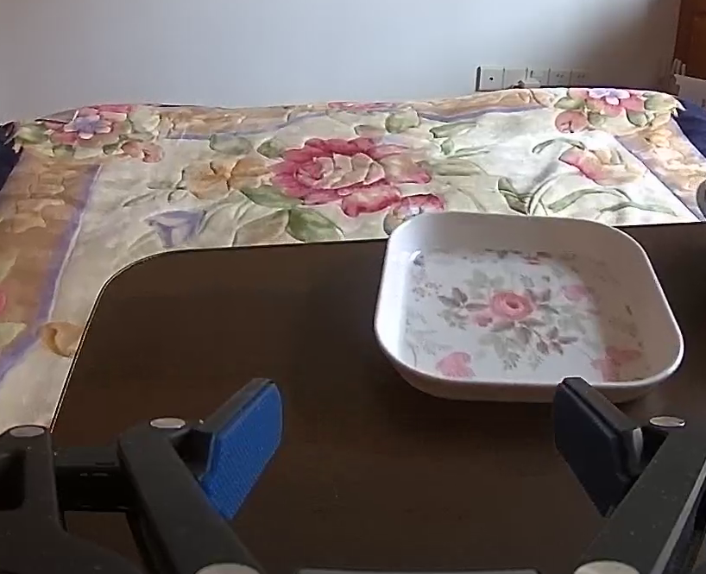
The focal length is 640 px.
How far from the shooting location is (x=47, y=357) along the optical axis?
655mm

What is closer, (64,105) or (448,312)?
(448,312)

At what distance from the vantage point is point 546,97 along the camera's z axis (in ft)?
4.21

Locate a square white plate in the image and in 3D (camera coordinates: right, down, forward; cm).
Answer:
(527, 310), at (9.0, 1.3, 32.9)

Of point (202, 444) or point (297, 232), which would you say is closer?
point (202, 444)

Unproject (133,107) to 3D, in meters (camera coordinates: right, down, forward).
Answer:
(-0.459, -0.360, 1.248)

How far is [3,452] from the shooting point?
0.292ft

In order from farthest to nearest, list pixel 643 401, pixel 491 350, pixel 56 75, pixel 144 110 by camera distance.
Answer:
pixel 56 75, pixel 144 110, pixel 491 350, pixel 643 401

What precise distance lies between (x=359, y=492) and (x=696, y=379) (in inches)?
6.83

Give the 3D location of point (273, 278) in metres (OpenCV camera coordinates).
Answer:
(-0.045, -0.005, 0.368)

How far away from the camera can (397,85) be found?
6.562 feet

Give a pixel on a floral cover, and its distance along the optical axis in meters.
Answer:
(329,172), 1.069 meters

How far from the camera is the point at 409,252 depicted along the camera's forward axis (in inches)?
14.55

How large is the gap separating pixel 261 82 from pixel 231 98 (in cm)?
10.9

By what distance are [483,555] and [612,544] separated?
16.8cm

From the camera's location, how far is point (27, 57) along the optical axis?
1791mm

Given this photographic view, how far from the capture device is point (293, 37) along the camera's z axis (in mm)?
1875

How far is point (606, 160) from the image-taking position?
3.640 ft

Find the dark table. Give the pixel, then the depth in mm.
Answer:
(242,318), 338 mm

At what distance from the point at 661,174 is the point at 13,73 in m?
1.89
